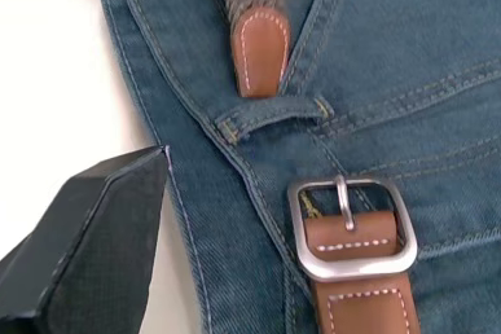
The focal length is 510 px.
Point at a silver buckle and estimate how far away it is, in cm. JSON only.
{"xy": [324, 271], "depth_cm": 15.7}
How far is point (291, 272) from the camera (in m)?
0.170
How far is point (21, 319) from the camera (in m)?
0.055
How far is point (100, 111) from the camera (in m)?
0.213
